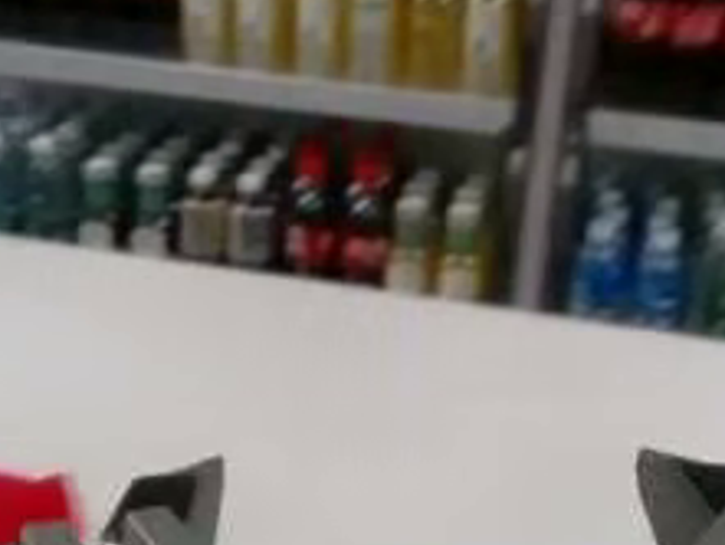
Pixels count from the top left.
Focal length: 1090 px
(1) distance from camera to point 310,303? Tell me briefly.
Solution: Roughly 60.2 centimetres.
(2) Who's farther from the camera here, point 27,507 or point 332,57? Tell me briefly.
Solution: Point 332,57, I'd say.
(3) Estimate the camera's range to point 86,300. Answer in a sentence.
Solution: Point 86,300 sits about 59.2 centimetres away.
(4) Tell me how far it is between point 533,37 and point 208,274. Tell me briefly.
Solution: Best guess: 73.1 centimetres.
(5) Can you tell how far point 208,274 is from the camera? Answer in a sentence.
Solution: The camera is 63.3 centimetres from point 208,274.
(6) Which is nearer to us in this shot, point 244,201 or point 533,37? Answer in a sentence.
Solution: Point 533,37 is the nearer one.
